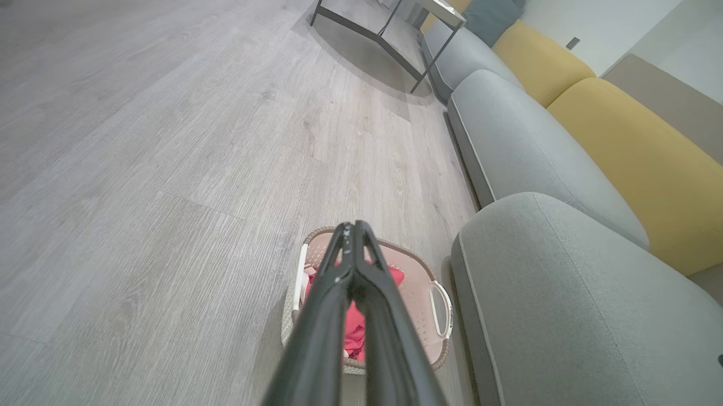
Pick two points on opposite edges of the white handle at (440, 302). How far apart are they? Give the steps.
True span ≈ 10.6 cm
Edges: (437, 281), (447, 338)
Span in pixels = √((447 - 437)² + (338 - 281)²) = 58 px
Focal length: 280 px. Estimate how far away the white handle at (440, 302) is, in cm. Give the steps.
Distance from the camera = focal length · true span / span in pixels = 280 · 10.6 / 58 = 51.2 cm
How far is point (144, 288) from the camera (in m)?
0.450
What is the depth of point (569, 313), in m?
0.489
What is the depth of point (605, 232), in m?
0.678
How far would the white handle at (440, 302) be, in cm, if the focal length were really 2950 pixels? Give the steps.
Distance from the camera = focal length · true span / span in pixels = 2950 · 10.6 / 58 = 539.1 cm
